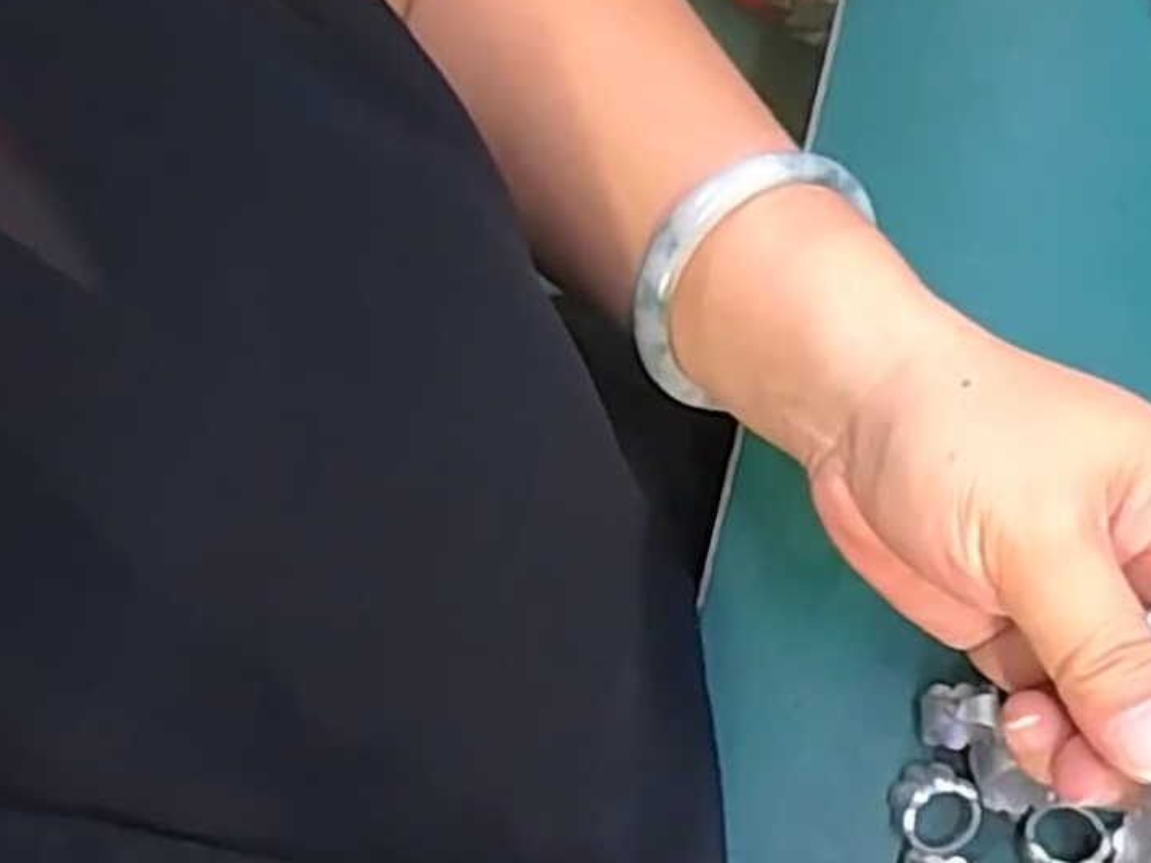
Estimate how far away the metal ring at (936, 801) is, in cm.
31.4
